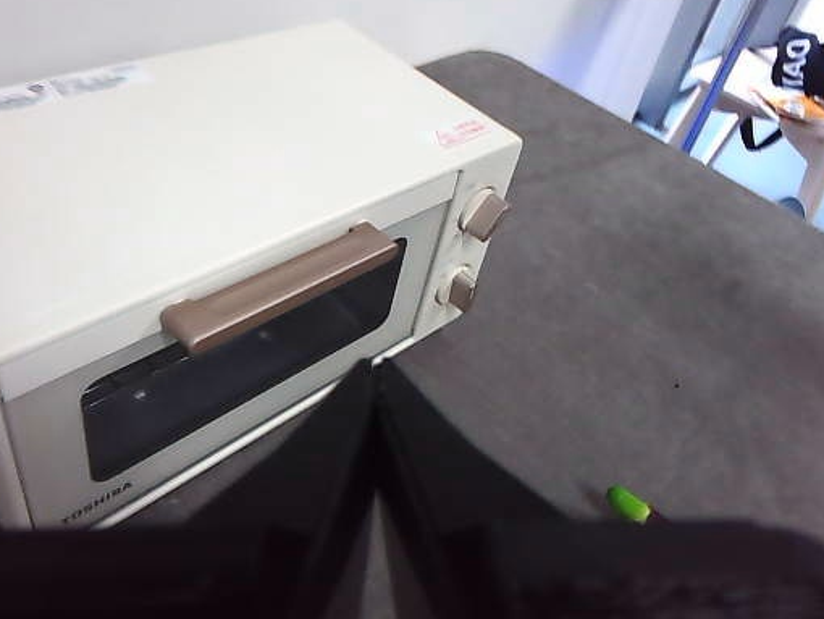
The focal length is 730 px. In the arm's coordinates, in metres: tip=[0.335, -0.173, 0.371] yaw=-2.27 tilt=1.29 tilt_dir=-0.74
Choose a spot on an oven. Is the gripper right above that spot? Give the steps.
Oven: pixel (183, 194)
Where the gripper would land: below the image
Error right in the image: about -0.087 m
Error up in the image: about 0.256 m
Image right, in the arm's axes = (cos(yaw), sin(yaw)) = (cos(-2.27), sin(-2.27)) = (-0.644, -0.765)
Image up, in the arm's axes = (-sin(yaw), cos(yaw)) = (0.765, -0.644)
Move = error right * image right + error up * image up = -0.087 * (-0.644, -0.765) + 0.256 * (0.765, -0.644) = (0.252, -0.098) m
Goal = tip + move = (0.335, -0.173) + (0.252, -0.098) = (0.587, -0.271) m
Distance to move = sqrt(0.252^2 + (-0.098)^2) = 0.270 m
Lined up (within 0.02 m)? 0.270 >= 0.02, so no
